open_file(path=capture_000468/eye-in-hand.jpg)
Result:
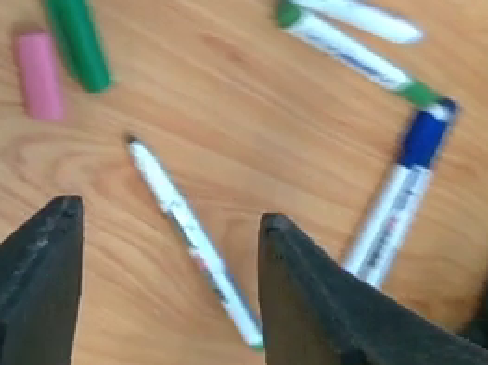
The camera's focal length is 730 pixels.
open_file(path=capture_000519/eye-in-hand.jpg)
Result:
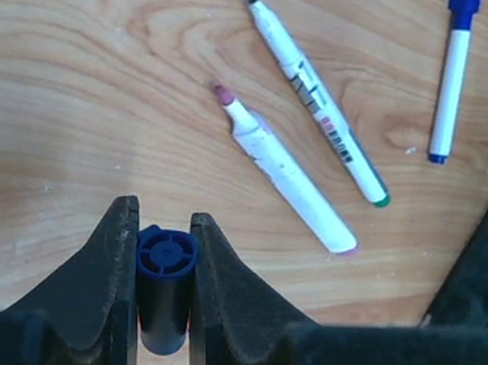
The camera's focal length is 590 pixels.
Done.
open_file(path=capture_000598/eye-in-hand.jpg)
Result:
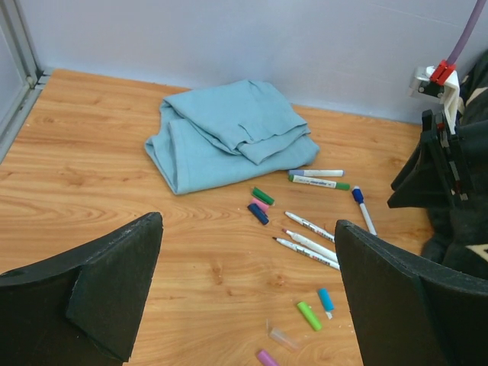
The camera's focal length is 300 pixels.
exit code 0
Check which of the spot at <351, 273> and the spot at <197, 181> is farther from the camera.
the spot at <197, 181>
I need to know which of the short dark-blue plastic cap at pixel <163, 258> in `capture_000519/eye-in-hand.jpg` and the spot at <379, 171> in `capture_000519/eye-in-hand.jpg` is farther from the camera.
the spot at <379, 171> in `capture_000519/eye-in-hand.jpg`
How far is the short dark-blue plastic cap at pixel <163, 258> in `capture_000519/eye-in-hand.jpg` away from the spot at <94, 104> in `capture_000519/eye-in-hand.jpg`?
about 0.079 metres
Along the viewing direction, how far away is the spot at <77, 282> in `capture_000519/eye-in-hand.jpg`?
about 0.091 metres
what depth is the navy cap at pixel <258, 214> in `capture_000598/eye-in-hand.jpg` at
about 0.486 metres
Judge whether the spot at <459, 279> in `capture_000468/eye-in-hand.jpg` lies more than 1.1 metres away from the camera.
no
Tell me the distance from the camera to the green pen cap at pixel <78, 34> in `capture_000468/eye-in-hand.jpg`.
about 0.247 metres
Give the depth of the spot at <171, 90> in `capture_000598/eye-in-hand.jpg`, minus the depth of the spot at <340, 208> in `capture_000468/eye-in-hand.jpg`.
0.262 metres
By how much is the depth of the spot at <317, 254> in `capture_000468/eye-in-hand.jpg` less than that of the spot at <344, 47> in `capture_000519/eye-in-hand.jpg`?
0.142 metres
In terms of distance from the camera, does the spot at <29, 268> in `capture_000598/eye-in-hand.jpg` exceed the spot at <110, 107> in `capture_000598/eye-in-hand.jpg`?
no
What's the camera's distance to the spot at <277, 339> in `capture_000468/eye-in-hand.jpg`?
about 0.129 metres
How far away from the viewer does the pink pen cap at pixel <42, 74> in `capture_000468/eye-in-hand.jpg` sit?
about 0.244 metres
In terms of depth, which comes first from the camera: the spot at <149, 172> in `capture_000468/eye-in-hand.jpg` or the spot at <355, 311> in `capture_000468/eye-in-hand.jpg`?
the spot at <355, 311> in `capture_000468/eye-in-hand.jpg`
